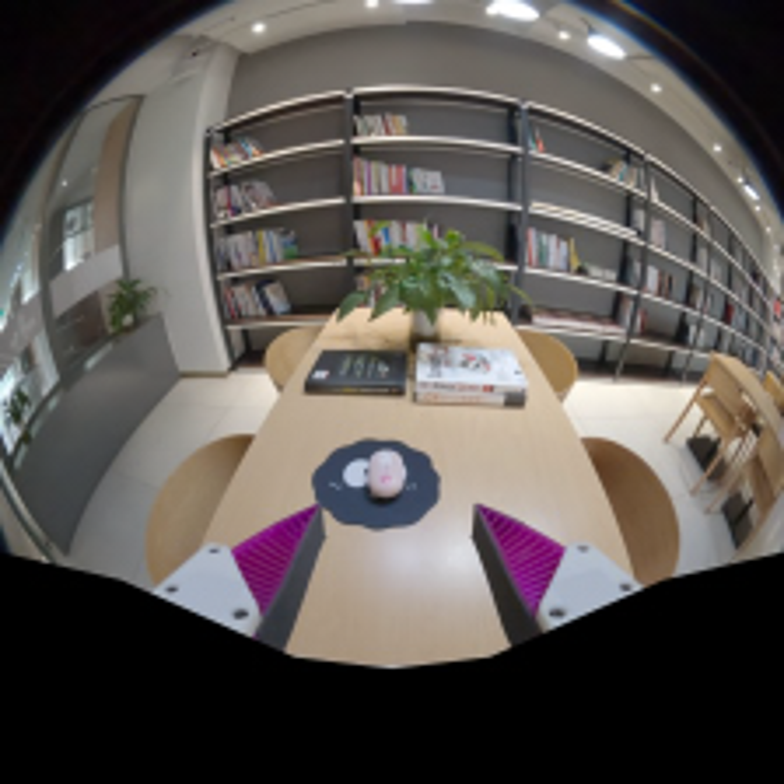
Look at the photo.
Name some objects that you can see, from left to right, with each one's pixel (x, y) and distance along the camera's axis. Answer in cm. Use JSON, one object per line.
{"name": "wooden chair", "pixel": [183, 509], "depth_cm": 51.0}
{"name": "white book", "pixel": [274, 292], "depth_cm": 215.6}
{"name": "wooden chair", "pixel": [285, 355], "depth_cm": 107.3}
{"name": "black book", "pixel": [337, 372], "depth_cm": 76.6}
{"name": "pink round toy", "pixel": [386, 477], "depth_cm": 47.3}
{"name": "wooden table", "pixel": [418, 593], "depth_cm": 34.5}
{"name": "white book", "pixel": [432, 180], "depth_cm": 168.1}
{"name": "white book", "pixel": [439, 369], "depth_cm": 72.6}
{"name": "wooden chair", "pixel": [558, 362], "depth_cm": 100.9}

